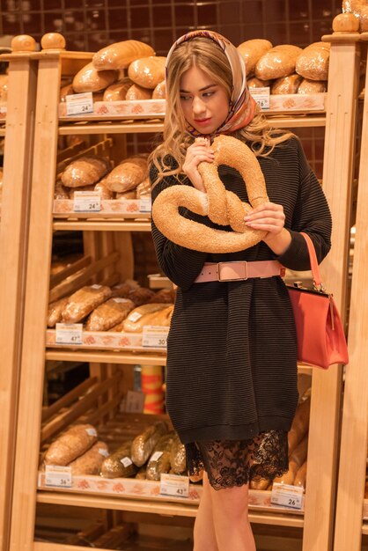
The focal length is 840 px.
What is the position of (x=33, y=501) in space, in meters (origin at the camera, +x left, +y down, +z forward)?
(0.55, 0.83, 3.10)

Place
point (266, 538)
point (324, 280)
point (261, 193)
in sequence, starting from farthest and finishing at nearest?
point (266, 538) > point (324, 280) > point (261, 193)

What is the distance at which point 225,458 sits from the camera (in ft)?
7.27

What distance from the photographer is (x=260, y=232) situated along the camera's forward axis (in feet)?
6.94

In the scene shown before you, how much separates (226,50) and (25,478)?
1770mm

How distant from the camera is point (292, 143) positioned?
7.45ft

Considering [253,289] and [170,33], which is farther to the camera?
[170,33]

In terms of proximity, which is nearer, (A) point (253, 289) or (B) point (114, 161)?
(A) point (253, 289)

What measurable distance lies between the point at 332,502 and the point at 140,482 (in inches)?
26.5

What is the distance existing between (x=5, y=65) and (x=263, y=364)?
228 centimetres

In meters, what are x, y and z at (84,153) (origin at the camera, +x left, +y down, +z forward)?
(0.41, -0.50, 3.46)

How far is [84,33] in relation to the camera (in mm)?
4156

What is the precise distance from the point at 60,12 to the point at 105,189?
1471 millimetres

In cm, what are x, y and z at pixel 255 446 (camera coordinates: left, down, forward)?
(-19, 46, 227)

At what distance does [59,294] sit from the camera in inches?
130

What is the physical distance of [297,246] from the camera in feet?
7.09

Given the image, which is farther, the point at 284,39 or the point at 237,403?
the point at 284,39

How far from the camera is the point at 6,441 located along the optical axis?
311 cm

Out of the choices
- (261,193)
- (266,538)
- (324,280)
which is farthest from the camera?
(266,538)

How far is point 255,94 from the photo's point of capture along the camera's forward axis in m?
2.86

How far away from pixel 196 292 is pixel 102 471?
1121mm

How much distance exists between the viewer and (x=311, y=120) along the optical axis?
283 cm

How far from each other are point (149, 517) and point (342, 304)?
1.46 m
